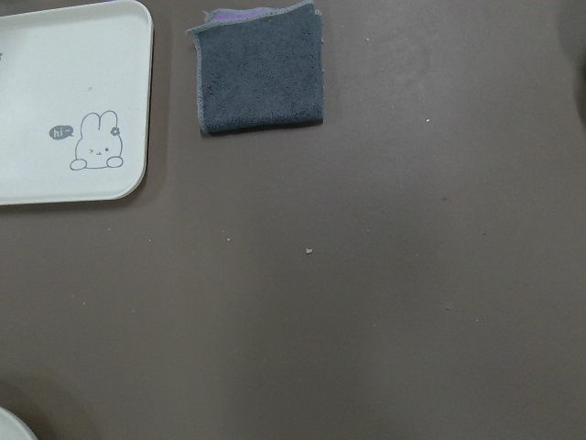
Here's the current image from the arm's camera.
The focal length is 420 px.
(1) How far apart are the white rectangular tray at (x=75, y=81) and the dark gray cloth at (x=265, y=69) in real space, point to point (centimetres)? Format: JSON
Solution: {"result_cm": 21}
